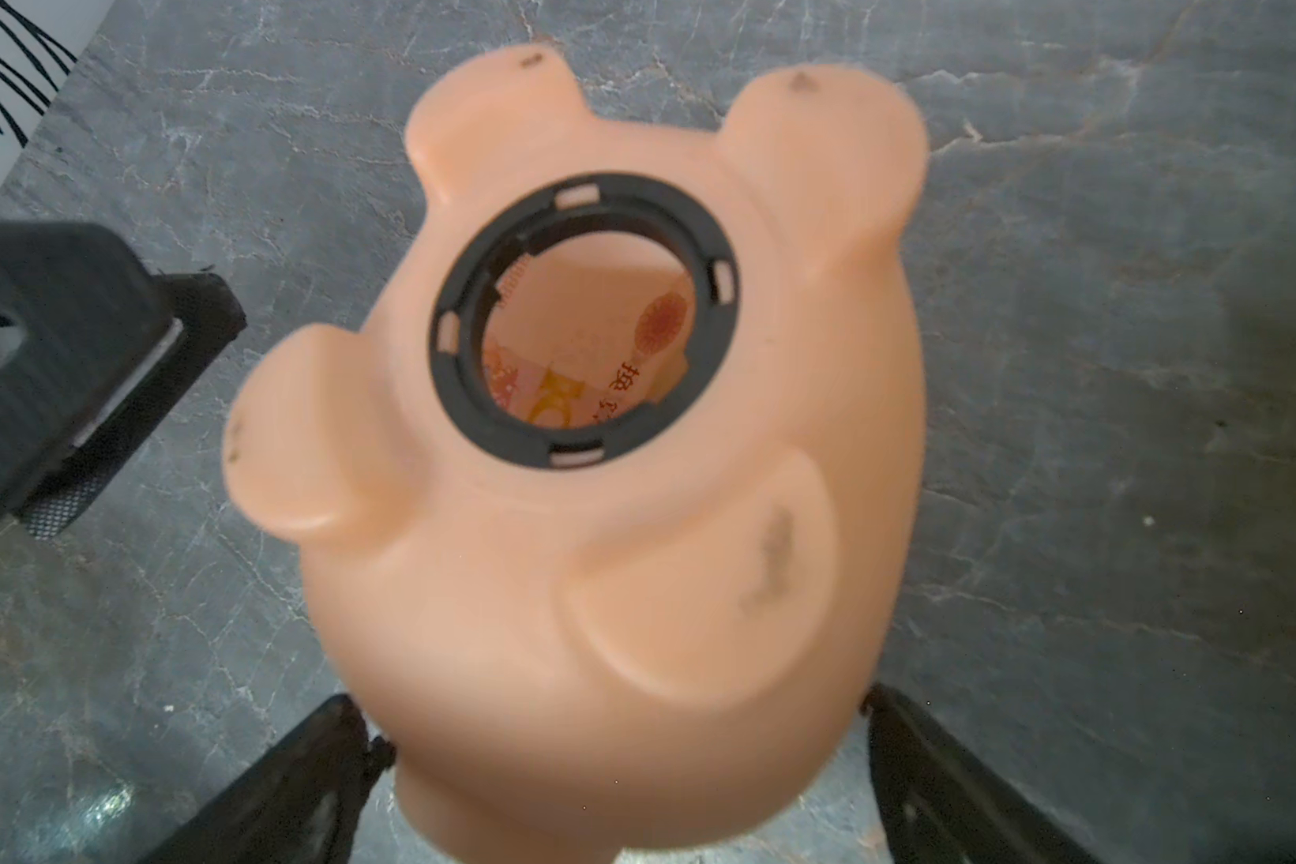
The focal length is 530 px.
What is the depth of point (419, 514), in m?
0.07
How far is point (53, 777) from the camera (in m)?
0.20
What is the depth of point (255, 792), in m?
0.07
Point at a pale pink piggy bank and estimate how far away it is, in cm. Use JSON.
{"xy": [612, 520], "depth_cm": 6.1}
